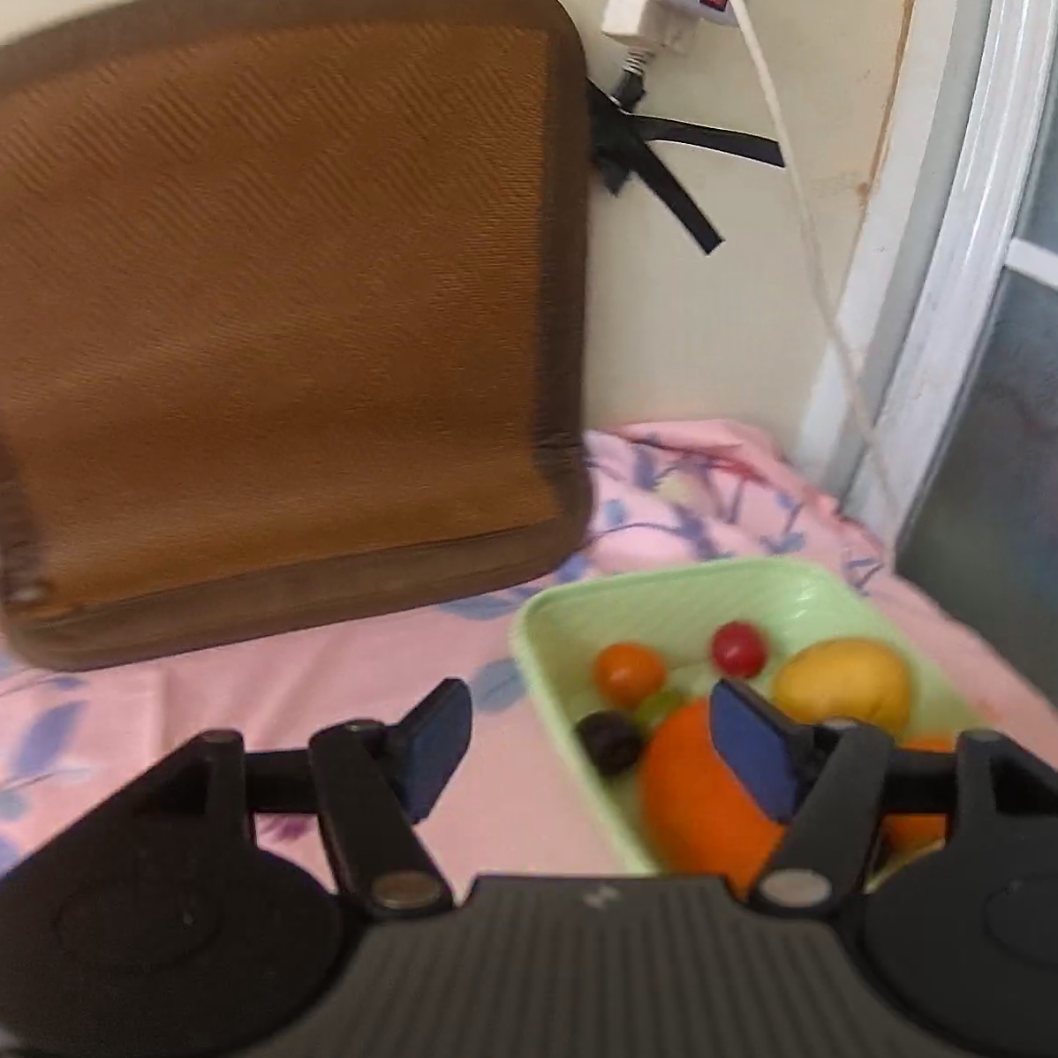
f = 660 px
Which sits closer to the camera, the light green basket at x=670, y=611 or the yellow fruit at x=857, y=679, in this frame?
The yellow fruit

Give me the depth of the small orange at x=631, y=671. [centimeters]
27.3 cm

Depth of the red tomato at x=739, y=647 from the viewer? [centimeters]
30.3 cm

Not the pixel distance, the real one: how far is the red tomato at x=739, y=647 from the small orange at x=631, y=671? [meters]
0.061 m

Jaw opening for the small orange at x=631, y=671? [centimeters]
3.0 cm

